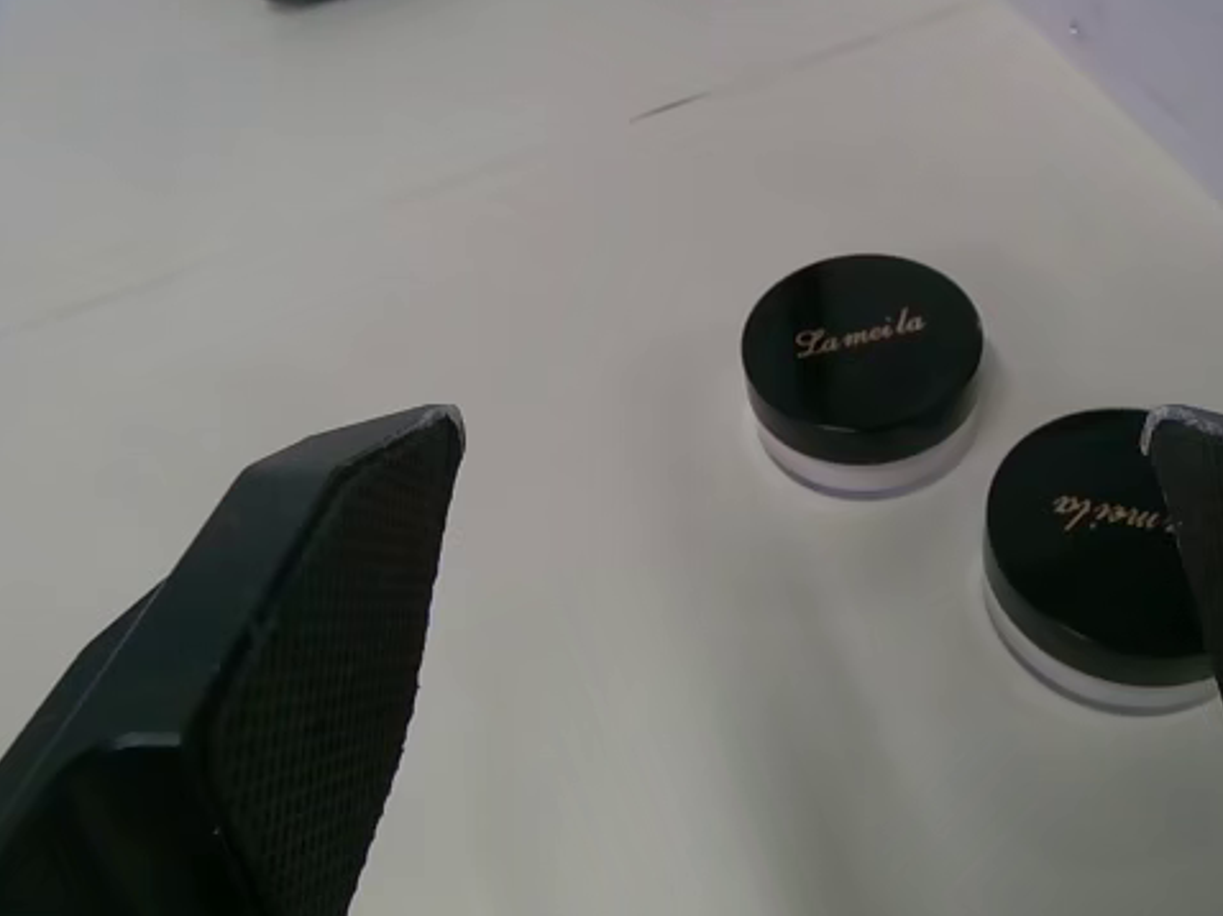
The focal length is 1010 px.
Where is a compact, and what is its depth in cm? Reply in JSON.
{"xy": [860, 351], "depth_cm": 21.8}
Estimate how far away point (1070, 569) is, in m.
0.177
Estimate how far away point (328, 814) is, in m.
0.068
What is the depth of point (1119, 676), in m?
0.172
